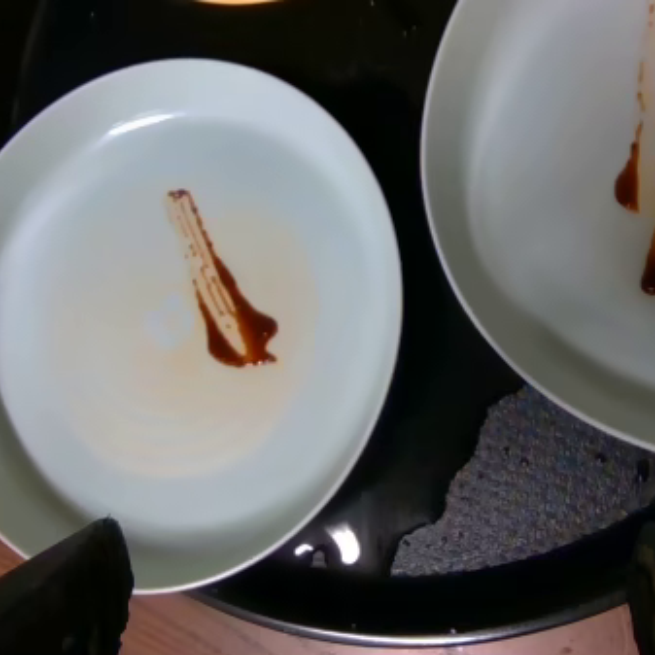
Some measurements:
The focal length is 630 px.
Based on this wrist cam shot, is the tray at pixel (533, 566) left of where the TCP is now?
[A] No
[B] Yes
[A] No
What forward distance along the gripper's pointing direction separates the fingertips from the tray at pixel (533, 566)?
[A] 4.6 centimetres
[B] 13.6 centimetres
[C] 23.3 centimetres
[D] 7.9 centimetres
[D] 7.9 centimetres
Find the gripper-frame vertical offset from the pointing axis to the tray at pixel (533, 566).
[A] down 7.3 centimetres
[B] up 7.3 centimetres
[A] down 7.3 centimetres
